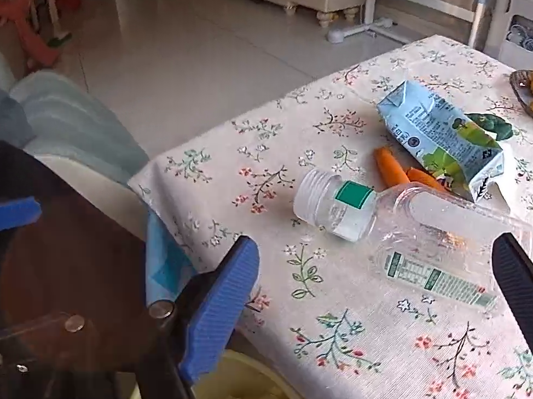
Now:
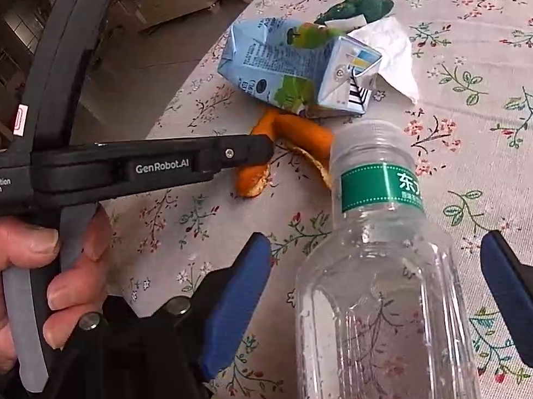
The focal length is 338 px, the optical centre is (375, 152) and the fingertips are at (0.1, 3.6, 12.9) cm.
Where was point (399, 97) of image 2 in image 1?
[502, 204]
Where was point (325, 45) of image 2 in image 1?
[486, 148]
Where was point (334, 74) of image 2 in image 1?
[486, 171]
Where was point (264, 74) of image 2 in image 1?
[419, 135]
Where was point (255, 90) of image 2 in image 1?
[407, 141]
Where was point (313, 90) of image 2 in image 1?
[462, 172]
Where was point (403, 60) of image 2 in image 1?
[510, 181]
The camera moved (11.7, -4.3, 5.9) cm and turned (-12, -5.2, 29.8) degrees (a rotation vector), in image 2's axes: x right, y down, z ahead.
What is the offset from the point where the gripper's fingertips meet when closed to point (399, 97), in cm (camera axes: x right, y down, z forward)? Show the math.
In image 1: (502, 204)
Lens distortion: too large to triangulate
Depth by eye ≈ 21.6 cm
Right of the camera = (x - centre x) · depth / focal length = (399 - 375) · 21.6 / 338 = 1.5 cm
Down from the camera = (y - centre y) · depth / focal length = (97 - 152) · 21.6 / 338 = -3.5 cm
From the fingertips = (right, down, depth) - fingertips = (1.5, -3.5, 21.6) - (0.1, 3.6, 12.9) = (1.4, -7.1, 8.7) cm
Between the fingers? no
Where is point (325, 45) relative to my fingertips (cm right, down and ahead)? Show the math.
In image 1: (486, 148)
Lens distortion: small
Without the rotation = (486, 148) rotated by (12, 5.2, -29.8) degrees = (488, 10)
Shift in x = 488 - 325 = 163 px
Pixels from centre = 488 - 375 = 113 px
Depth = (focal length · move right - pixels from centre · move ahead) / shift = (338 · 11.7 - 113 · 5.9) / 163 = (3954.6 - 666.7) / 163 = 3287.9 / 163 = 20.2 cm
Right of the camera ≈ -3.1 cm
Down from the camera ≈ -6.6 cm
From the fingertips = (right, down, depth) - fingertips = (-3.1, -6.6, 20.2) - (0.1, 3.6, 12.9) = (-3.2, -10.2, 7.3) cm
Between the fingers? no
